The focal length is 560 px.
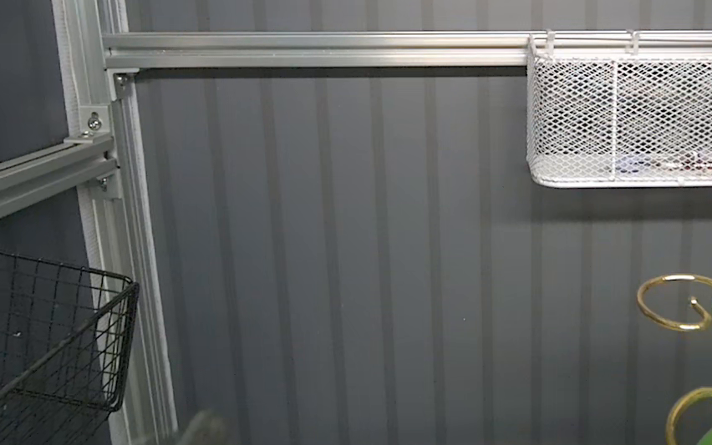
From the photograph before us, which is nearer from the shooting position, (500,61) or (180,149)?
(500,61)

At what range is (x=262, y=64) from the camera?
589 millimetres

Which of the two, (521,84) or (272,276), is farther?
(272,276)

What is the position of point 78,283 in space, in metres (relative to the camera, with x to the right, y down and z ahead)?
(-0.255, 0.046, 0.653)

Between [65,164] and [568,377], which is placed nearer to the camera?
[65,164]

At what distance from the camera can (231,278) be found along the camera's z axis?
2.288 ft

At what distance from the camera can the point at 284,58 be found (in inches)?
22.88

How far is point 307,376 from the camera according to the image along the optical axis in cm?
72.1

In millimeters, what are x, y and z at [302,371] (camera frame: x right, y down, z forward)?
(-50, 154, 720)

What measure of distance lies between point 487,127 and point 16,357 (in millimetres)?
452

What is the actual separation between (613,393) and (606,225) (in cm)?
19.7

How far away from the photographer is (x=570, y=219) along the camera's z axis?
1.946 ft

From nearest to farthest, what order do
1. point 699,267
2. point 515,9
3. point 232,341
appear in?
point 515,9 → point 699,267 → point 232,341

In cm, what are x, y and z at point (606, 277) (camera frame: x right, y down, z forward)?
(28.1, 6.1, 60.7)

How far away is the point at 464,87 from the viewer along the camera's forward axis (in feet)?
1.872

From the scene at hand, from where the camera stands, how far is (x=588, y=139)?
44.4 cm

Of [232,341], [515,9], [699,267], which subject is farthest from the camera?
[232,341]

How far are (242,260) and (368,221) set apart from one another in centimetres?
14.5

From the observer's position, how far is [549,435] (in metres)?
0.687

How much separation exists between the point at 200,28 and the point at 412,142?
0.787 ft

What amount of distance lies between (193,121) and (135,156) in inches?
2.64

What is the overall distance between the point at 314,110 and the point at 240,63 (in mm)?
83

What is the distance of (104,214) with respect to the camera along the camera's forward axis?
2.163 ft
